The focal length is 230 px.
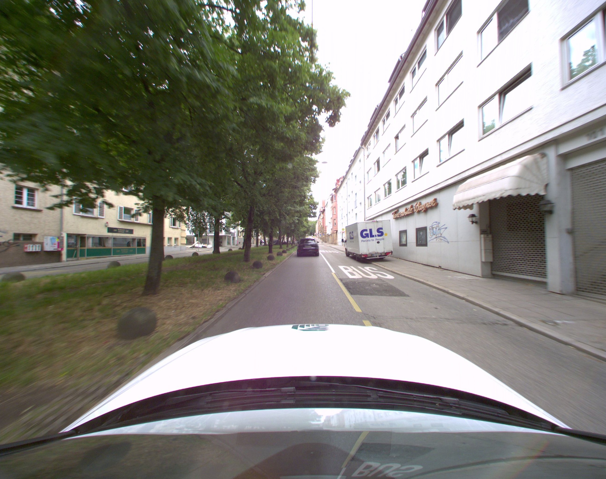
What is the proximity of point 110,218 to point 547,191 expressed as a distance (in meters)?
28.9

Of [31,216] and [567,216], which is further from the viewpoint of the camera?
[31,216]

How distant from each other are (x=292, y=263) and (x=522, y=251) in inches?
440

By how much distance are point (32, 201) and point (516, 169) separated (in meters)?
26.5

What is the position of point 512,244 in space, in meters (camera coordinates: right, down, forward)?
(7.75, 0.25, 8.56)

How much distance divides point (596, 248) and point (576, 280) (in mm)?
1064

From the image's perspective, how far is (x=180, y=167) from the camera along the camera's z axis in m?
4.29

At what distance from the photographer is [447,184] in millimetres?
10328

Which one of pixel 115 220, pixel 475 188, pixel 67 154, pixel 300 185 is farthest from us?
pixel 115 220

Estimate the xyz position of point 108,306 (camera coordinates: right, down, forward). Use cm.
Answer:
(-374, 127, 426)

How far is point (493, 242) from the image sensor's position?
8.54 meters

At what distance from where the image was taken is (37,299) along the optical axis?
4663 millimetres

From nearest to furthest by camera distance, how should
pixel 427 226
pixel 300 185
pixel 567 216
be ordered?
pixel 567 216, pixel 300 185, pixel 427 226

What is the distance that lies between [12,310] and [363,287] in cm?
782

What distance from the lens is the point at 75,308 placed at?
4257 millimetres

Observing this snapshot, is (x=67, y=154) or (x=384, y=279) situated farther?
(x=384, y=279)

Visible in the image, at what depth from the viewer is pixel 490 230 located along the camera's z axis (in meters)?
8.56

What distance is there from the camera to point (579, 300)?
5349mm

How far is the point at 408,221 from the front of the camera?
14881 millimetres

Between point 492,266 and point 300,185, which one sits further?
point 300,185

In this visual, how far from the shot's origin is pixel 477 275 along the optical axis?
343 inches

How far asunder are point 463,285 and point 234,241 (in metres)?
54.4

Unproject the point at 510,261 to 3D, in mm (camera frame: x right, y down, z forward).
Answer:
(7664, 881, 8542)
